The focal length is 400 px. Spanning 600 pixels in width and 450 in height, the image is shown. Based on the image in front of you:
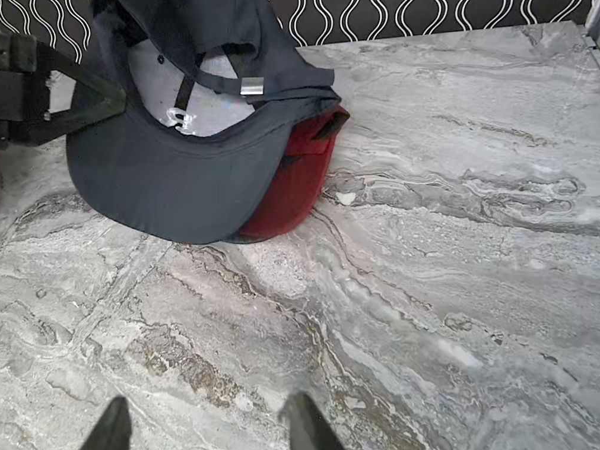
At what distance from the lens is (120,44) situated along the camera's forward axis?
0.303 metres

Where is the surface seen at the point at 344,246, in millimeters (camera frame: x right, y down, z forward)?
(41, 20, 448)

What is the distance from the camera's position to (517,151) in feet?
1.678

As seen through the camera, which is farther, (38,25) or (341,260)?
(38,25)

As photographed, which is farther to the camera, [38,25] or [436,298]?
[38,25]

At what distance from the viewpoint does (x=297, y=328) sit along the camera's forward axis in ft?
1.303

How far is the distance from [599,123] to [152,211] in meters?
0.509

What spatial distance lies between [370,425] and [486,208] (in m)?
0.245

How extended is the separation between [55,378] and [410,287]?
36.3cm

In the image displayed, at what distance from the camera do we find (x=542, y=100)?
1.836ft

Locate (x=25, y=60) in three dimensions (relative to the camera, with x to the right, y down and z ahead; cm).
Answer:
(-18.8, -10.5, 23.4)

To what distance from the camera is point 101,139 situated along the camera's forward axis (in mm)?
307

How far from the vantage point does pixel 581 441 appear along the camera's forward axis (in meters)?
0.345

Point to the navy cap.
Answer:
[172,175]

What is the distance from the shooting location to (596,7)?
626 mm

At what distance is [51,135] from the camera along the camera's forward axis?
26.8 cm

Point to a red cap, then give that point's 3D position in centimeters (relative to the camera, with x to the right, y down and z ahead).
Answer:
(295,175), at (-0.9, -5.5, 46.5)

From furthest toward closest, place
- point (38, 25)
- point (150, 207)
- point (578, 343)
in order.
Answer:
1. point (38, 25)
2. point (578, 343)
3. point (150, 207)

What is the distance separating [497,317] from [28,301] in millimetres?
486
